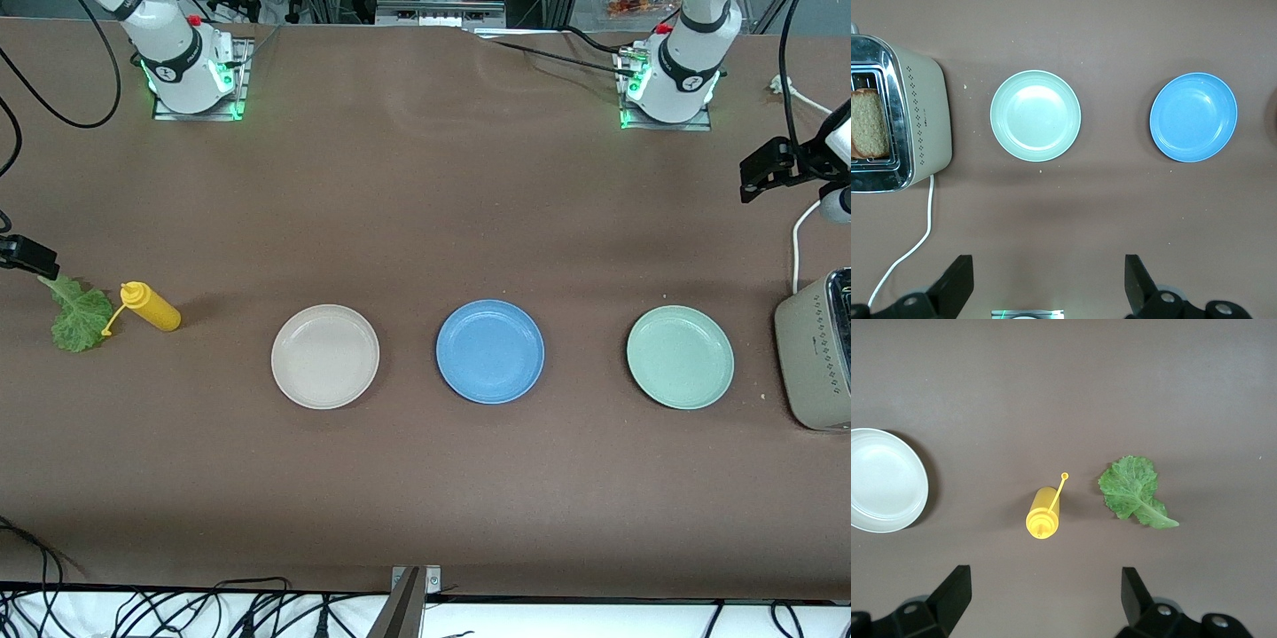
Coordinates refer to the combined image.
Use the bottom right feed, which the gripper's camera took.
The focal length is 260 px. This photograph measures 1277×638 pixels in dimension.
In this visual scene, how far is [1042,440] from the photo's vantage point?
489mm

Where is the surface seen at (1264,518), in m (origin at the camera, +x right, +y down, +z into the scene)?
(0.412, 0.081, 0.529)

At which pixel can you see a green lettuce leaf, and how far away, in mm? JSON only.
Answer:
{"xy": [1134, 488], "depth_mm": 488}

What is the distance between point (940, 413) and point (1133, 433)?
0.36 metres

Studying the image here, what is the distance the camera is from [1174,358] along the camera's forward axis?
46.3 centimetres

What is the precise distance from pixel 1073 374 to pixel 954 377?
0.711 ft

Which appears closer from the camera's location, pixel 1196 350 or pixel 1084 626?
pixel 1196 350

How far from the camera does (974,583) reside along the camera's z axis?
54.7 centimetres

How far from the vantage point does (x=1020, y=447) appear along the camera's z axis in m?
0.49

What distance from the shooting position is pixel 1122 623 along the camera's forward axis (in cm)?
57.5

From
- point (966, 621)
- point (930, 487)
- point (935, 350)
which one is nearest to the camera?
point (935, 350)

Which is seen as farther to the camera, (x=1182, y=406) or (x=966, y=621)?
(x=966, y=621)

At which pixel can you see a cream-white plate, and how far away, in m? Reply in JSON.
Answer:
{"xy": [884, 481], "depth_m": 0.492}

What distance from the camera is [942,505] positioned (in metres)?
0.51

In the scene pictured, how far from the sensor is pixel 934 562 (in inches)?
21.09

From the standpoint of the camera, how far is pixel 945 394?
46.8 centimetres

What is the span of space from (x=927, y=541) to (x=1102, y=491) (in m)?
0.37

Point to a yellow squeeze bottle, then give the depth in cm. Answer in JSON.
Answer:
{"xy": [1042, 513], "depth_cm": 36.8}

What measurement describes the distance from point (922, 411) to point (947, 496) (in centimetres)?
16.5

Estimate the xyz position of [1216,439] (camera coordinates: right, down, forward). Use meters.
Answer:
(0.292, -0.077, 0.494)
